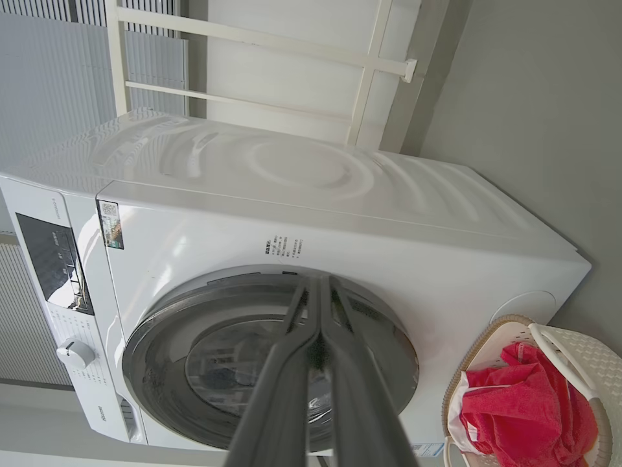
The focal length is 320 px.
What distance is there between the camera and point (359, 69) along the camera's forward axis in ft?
4.084

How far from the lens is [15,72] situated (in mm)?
1156

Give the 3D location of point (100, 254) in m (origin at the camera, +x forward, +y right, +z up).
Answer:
(0.413, -0.280, -0.028)

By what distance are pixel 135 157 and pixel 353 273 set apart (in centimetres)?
38.5

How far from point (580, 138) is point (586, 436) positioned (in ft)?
1.537

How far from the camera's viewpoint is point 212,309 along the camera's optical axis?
1.411ft

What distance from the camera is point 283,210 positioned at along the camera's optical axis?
432mm

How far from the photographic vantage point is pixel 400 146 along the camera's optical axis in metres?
1.175

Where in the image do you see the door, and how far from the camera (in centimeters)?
(207, 363), 54.0 centimeters

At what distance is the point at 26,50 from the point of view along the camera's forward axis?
1.137 meters

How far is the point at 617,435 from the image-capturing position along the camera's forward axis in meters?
0.284

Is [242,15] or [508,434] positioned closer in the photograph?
[508,434]

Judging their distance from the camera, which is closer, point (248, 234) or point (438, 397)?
point (248, 234)

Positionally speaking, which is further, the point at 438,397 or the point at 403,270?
the point at 438,397

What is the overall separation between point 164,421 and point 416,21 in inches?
55.58

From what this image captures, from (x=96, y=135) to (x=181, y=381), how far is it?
0.462 metres

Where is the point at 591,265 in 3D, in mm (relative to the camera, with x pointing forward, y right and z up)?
(464, 422, -48)

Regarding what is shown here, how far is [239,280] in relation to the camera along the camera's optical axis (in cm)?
41.5
